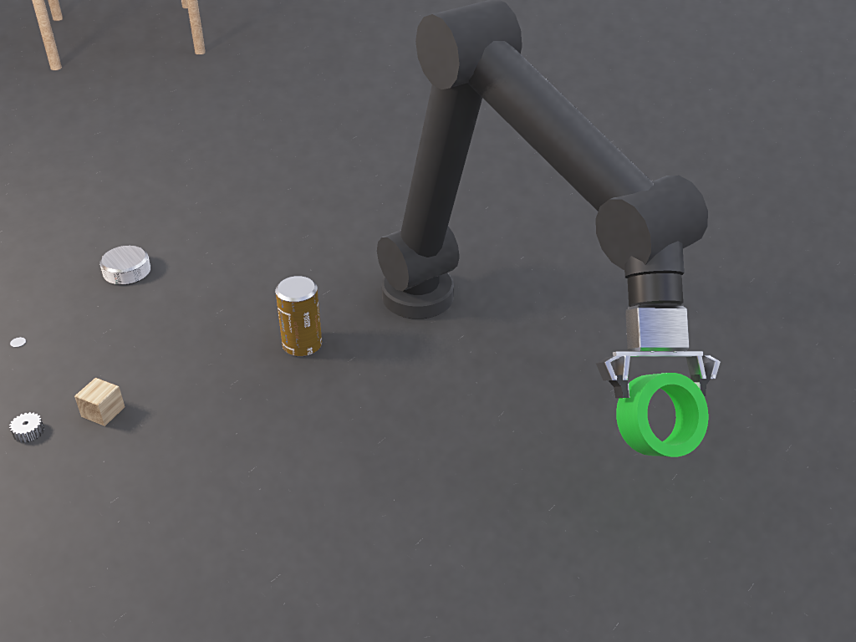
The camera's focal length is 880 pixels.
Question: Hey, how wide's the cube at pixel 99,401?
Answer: about 0.07 m

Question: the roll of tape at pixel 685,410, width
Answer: about 0.12 m

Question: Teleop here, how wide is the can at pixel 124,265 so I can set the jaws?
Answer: about 0.08 m

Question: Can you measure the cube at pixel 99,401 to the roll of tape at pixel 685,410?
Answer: about 0.83 m

